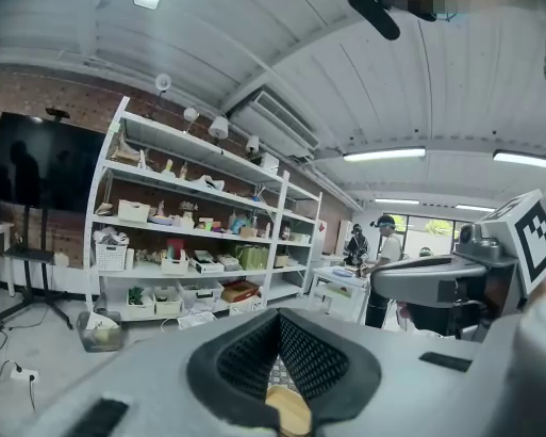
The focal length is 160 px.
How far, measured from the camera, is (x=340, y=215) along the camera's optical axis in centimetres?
500.5

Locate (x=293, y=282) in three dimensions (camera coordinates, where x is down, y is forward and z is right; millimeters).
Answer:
(1261, 2976, 396)

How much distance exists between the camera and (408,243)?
4507 millimetres

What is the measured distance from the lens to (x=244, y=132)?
88.83 inches

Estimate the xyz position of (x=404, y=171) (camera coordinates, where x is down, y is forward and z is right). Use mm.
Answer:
(-1054, 2807, 2796)

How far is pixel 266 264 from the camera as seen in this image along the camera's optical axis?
2.124 m

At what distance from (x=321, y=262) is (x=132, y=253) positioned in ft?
10.452

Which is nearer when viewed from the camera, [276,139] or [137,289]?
[137,289]

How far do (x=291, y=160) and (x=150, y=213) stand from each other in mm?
2570

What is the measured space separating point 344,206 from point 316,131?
3.303 meters

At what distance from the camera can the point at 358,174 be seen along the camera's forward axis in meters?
3.661

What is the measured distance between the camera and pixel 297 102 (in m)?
1.954

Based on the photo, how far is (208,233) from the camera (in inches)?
60.09

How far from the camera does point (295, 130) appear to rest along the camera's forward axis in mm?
2184

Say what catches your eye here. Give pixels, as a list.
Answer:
- container (288, 411)

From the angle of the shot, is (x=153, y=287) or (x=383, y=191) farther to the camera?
(x=383, y=191)

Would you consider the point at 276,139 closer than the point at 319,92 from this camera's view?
No

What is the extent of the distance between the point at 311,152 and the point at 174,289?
325.9cm
